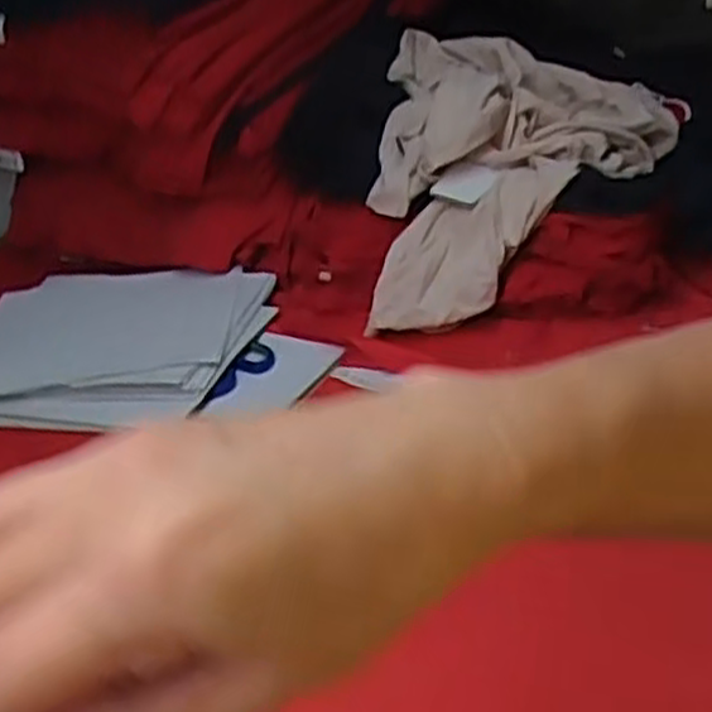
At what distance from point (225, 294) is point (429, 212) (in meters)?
0.23

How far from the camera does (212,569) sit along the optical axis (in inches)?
7.38

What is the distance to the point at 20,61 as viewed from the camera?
3.092 feet

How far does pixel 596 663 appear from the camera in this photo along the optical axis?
50.7cm

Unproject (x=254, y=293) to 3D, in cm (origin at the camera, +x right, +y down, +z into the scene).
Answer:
(-10.1, -6.2, 94.4)

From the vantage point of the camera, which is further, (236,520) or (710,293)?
(710,293)

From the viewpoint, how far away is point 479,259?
0.82 m

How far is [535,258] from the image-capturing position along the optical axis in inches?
31.98

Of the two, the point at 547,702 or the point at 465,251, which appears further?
the point at 465,251

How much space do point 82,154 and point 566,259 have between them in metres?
0.51

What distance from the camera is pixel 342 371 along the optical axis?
2.673 feet

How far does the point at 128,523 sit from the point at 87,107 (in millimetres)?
823

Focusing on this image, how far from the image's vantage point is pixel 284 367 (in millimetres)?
836

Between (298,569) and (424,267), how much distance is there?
2.181 ft

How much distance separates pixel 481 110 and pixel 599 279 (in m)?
0.19

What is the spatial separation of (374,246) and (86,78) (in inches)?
12.75

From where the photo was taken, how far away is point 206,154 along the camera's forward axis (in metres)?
0.93

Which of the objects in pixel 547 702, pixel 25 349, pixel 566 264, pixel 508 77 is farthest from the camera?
pixel 25 349

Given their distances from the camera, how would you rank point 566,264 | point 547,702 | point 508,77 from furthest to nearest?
1. point 508,77
2. point 566,264
3. point 547,702

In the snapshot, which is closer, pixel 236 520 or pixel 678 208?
pixel 236 520

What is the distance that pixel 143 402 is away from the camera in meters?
0.78

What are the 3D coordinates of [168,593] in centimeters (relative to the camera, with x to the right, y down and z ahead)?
(-3.6, 4.5, 18.5)

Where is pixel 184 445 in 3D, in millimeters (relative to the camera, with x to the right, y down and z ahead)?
(-37, 19, 209)
